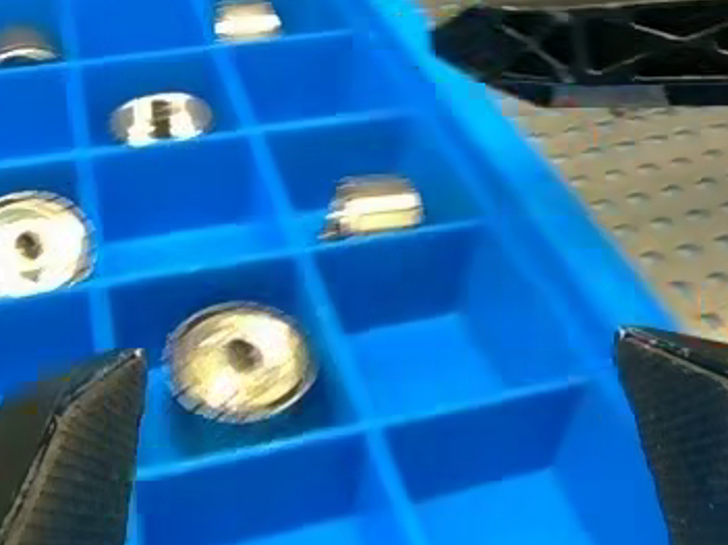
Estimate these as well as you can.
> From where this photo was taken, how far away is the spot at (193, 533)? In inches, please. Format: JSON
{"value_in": 7.0}
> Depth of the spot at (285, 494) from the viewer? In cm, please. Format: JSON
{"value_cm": 18.0}
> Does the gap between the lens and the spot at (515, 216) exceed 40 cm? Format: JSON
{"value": false}
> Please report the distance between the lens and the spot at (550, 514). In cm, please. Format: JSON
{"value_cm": 20.1}
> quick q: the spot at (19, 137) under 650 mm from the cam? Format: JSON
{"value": true}
